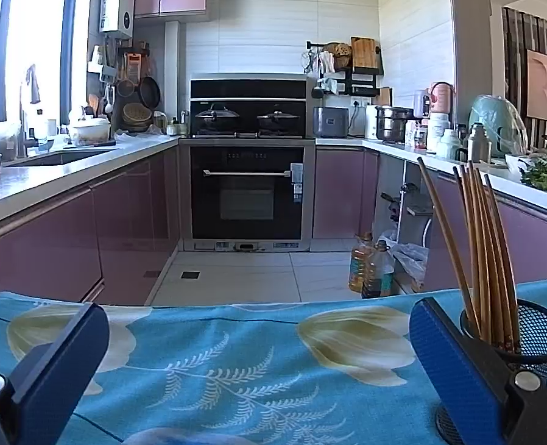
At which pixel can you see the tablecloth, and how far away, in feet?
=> (x=231, y=389), 1.0ft
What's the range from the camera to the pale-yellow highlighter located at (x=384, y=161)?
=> I can't spot any pale-yellow highlighter.
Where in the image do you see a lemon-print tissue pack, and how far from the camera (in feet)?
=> I don't see any lemon-print tissue pack in this image.
